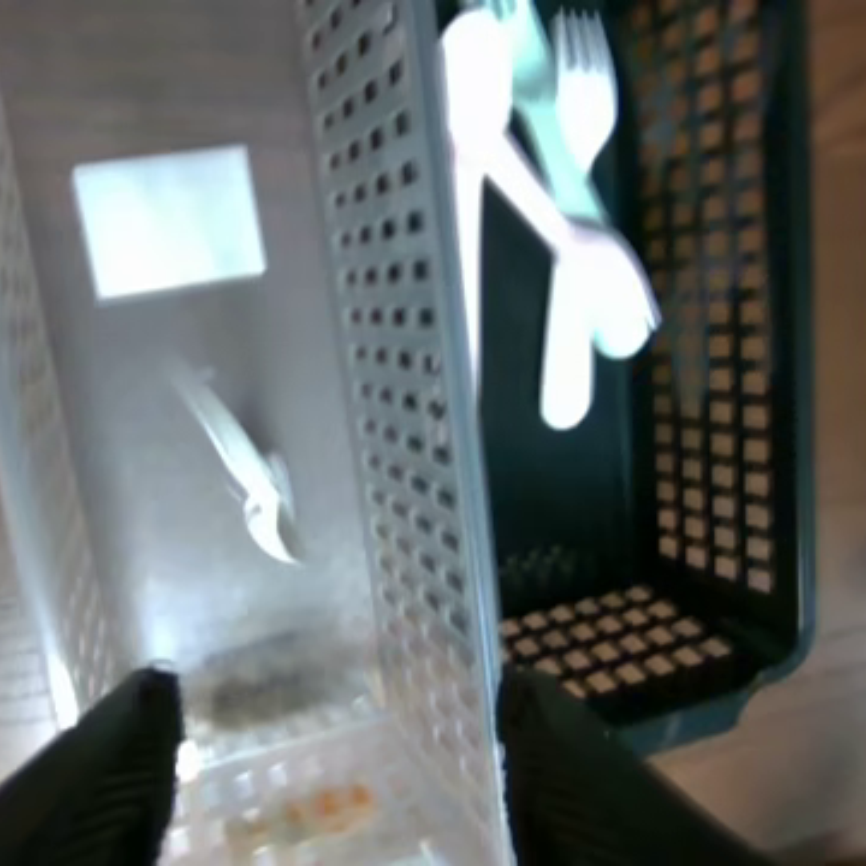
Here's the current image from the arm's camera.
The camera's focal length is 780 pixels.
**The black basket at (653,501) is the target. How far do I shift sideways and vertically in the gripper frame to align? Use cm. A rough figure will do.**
right: 14, down: 10

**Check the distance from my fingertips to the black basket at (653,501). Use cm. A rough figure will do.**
27

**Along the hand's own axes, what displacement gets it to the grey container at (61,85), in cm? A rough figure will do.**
left: 9, up: 6, forward: 21

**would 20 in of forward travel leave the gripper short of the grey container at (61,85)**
no

